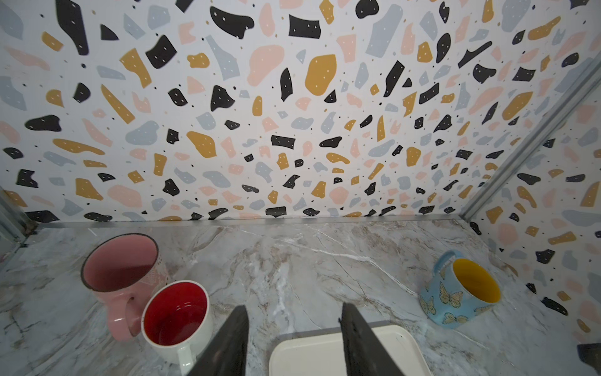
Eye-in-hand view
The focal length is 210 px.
> To list the pink mug at pixel (119, 260) ahead of the blue butterfly mug at pixel (454, 293) when naming things across the image from one edge to the other, which edge, right or left, do you begin at?
left
> If a tool sweeps the blue butterfly mug at pixel (454, 293) rightward in the camera image, does the blue butterfly mug at pixel (454, 293) get closer to the pink mug at pixel (119, 260)?
no
